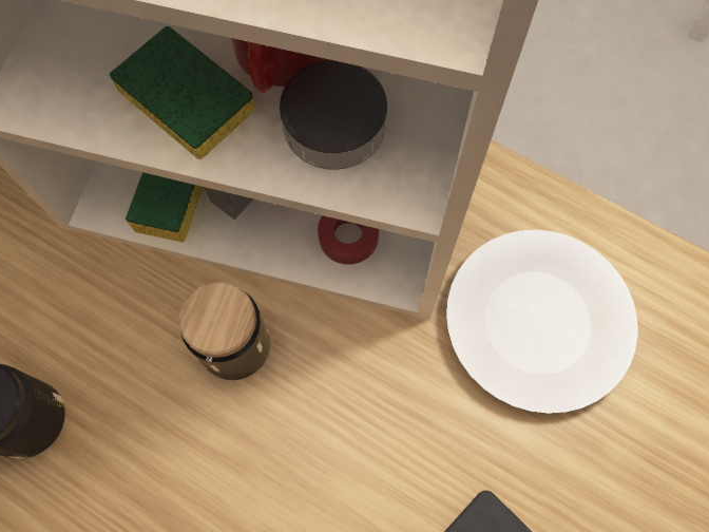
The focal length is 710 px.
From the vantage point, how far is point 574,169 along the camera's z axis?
176.5 cm

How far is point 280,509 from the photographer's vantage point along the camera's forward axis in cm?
69.8

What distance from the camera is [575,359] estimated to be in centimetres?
74.4

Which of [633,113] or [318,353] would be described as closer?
[318,353]

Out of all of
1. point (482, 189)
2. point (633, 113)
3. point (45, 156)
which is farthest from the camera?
point (633, 113)

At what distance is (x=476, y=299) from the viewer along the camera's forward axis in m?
0.762

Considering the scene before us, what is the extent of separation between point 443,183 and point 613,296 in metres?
0.291

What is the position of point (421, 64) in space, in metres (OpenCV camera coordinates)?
(0.034, -0.103, 0.366)

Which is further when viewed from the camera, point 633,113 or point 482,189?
point 633,113

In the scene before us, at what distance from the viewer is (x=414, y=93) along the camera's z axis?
1.975 feet

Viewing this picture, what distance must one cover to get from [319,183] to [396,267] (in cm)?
22.1

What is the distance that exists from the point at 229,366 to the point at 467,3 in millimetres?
422

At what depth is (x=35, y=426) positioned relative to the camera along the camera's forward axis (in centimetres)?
66.5

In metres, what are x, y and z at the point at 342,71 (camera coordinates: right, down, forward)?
(-0.010, -0.155, 0.568)

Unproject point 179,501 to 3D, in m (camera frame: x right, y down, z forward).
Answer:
(-0.171, 0.231, 0.701)

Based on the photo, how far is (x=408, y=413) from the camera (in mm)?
730

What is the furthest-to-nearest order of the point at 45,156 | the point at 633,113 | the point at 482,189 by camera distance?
the point at 633,113 > the point at 482,189 > the point at 45,156

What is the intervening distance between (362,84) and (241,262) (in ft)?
0.925

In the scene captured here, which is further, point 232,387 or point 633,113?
point 633,113

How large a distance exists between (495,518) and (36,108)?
555 mm

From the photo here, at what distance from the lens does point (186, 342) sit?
663 mm

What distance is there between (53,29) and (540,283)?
0.539m

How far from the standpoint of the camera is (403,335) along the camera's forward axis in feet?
2.488
